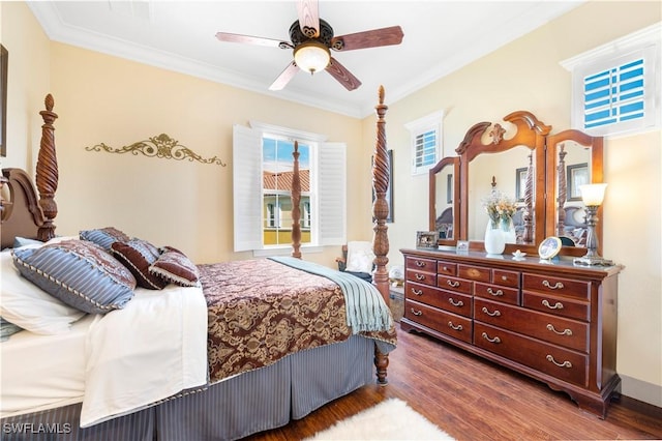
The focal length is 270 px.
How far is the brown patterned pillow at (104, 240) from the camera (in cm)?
182.2
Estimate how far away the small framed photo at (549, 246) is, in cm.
214.1
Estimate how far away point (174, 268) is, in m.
1.62
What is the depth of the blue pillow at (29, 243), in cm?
163.8
